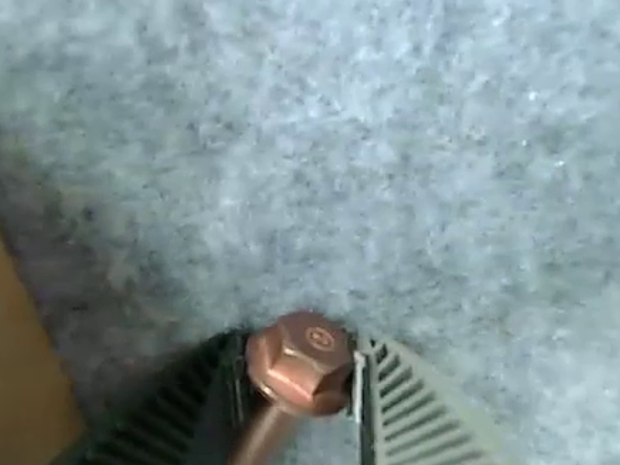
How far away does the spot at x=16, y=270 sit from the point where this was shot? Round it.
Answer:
It's about 11 cm away.
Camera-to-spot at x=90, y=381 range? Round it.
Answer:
13 cm, roughly.
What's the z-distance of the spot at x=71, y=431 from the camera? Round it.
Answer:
Estimated at 13 cm.
